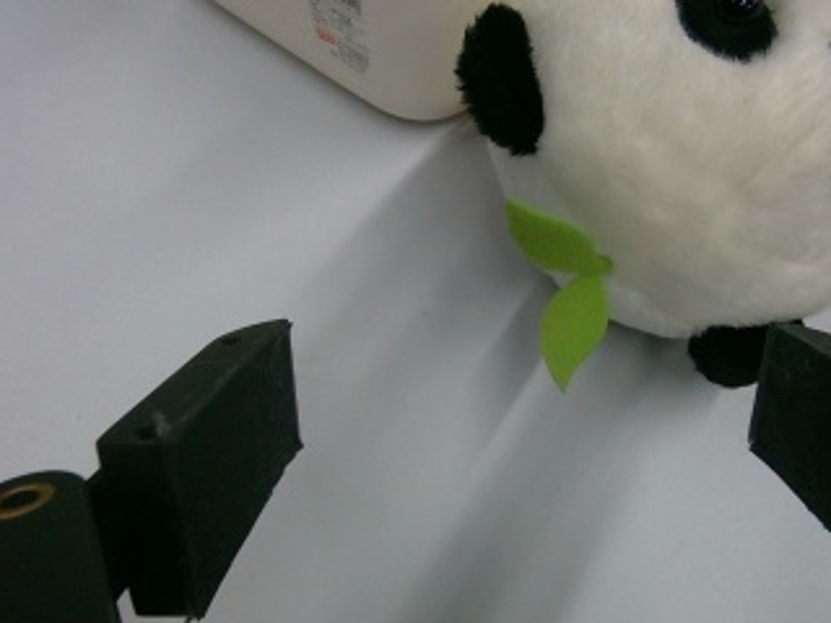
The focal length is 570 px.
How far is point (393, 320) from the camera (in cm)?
20.5
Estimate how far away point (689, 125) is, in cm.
12.8
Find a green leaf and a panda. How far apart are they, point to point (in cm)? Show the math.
Green leaf: at (577, 315), depth ≈ 15.8 cm
Panda: at (720, 133), depth ≈ 12.8 cm
Difference in the image plane ≈ 5.0 cm
Depth difference = 15.8 - 12.8 = 3.0 cm
Distance = √(difference in the image plane² + depth difference²) = √(5.0² + 3.0²) = 5.8 cm
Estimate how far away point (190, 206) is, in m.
0.218
